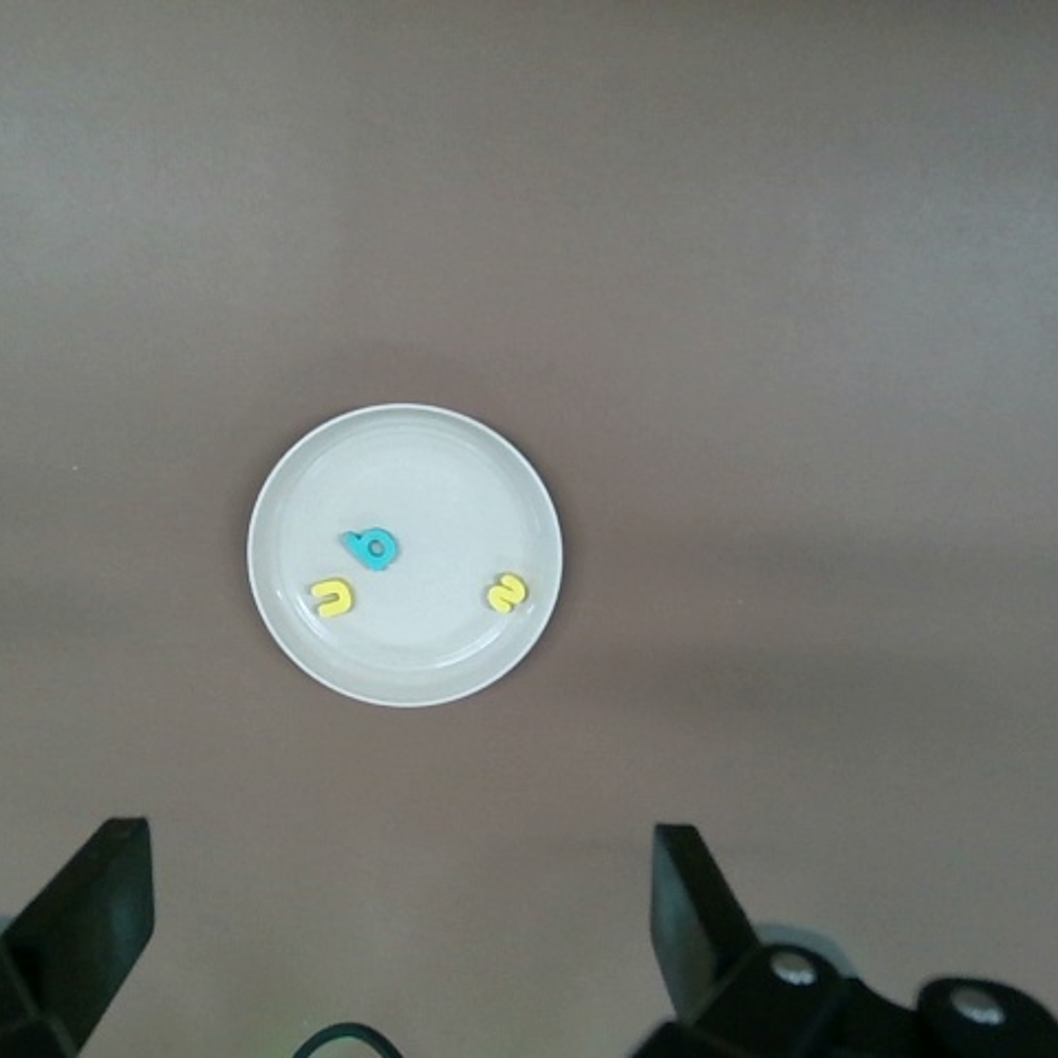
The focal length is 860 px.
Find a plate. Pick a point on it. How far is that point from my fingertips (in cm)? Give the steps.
Where the fingertips would meet: pixel (410, 843), depth ≈ 16.4 cm
Plate: pixel (404, 552), depth ≈ 55.8 cm
Forward = object depth - fingertip depth = 55.8 - 16.4 = 39.4 cm
Right of the fingertips ≈ -3.0 cm
Down from the fingertips ≈ -4.7 cm
Distance = √(forward² + right² + down²) = √(39.4² + (-3.0)² + (-4.7)²) = 39.8 cm
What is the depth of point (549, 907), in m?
0.621
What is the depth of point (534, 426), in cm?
54.4
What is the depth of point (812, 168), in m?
0.508
